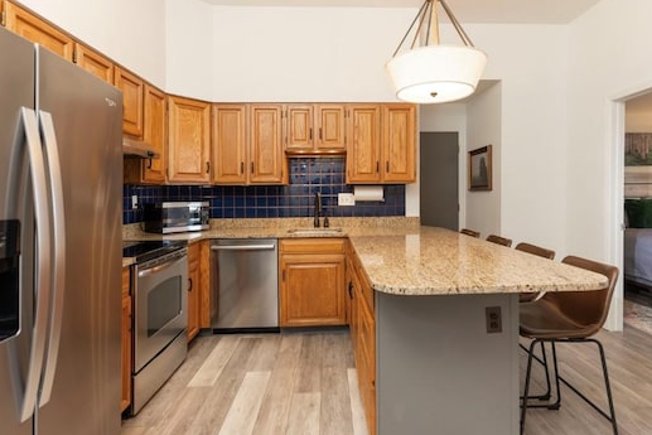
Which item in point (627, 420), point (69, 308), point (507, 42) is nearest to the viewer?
point (69, 308)

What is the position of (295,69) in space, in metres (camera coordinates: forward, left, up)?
(3.38, 0.30, 1.47)

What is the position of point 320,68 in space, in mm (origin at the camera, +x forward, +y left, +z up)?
(3389, 50, 1492)

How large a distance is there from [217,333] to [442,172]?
11.8 feet

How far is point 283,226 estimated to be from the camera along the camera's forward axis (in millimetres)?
3555

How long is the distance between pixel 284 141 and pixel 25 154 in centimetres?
248

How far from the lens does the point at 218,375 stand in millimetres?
2427

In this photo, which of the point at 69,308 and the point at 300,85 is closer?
the point at 69,308

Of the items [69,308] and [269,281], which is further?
[269,281]

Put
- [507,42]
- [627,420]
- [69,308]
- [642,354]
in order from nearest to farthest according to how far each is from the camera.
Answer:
[69,308] < [627,420] < [642,354] < [507,42]

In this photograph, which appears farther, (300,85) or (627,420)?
(300,85)

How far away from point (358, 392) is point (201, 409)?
3.07 ft

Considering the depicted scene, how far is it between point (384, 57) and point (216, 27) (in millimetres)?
1688

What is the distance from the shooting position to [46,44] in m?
1.70

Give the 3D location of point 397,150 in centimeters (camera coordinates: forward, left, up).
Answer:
(332, -70, 65)

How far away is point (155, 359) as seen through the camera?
85.3 inches

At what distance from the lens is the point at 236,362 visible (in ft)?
8.54

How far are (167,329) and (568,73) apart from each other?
443 centimetres

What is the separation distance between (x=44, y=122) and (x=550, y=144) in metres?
4.20

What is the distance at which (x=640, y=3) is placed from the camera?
2.76 meters

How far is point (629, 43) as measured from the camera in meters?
2.86

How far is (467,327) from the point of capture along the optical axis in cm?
143

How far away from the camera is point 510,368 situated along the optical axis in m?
1.45
